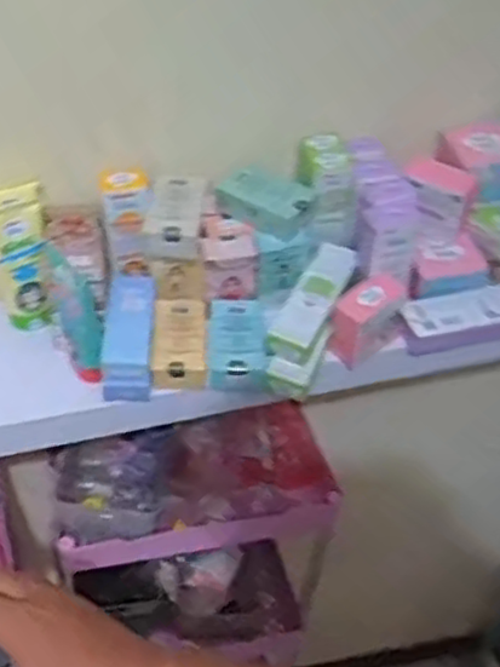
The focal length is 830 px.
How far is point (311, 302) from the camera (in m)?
0.730
